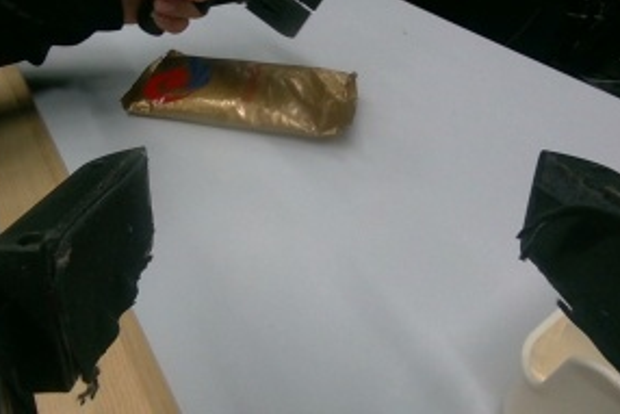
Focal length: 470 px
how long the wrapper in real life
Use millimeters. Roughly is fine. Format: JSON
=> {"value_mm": 193}
